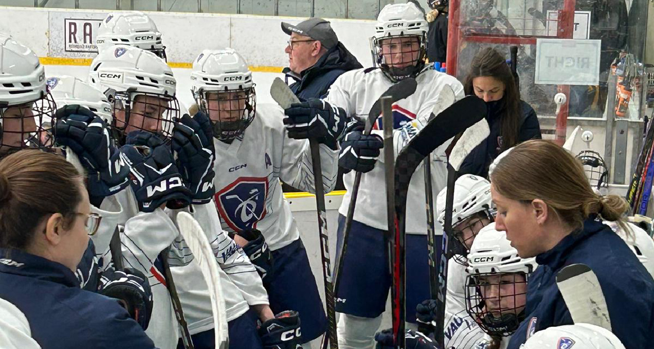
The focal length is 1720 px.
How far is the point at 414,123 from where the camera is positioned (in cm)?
549

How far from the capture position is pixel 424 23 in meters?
5.93

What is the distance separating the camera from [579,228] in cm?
311

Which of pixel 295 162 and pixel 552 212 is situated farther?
pixel 295 162

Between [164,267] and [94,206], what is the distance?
0.35 metres

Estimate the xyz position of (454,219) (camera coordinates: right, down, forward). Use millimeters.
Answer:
(349, 122, 4730)

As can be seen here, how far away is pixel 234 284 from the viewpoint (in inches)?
176

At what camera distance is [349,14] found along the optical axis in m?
18.3

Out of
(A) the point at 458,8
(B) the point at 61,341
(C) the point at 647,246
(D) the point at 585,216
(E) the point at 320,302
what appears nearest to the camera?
(B) the point at 61,341

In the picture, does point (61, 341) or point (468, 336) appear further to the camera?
point (468, 336)

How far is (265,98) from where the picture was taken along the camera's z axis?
16.8 m

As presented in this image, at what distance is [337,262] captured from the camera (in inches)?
221

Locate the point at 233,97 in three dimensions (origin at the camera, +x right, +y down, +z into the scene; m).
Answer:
(-0.26, -0.21, 4.80)

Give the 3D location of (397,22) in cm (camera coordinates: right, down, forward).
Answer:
(24, -51, 583)

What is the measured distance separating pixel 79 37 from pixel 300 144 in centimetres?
1205

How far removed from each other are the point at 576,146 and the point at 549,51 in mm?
1048

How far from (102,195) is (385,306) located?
250cm

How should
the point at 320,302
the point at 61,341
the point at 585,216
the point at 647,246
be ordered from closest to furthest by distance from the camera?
1. the point at 61,341
2. the point at 585,216
3. the point at 647,246
4. the point at 320,302

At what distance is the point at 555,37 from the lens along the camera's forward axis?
320 inches

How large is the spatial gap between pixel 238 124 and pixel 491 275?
1253 millimetres

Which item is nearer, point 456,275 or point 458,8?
point 456,275

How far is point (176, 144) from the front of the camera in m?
4.02

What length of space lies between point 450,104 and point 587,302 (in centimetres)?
206
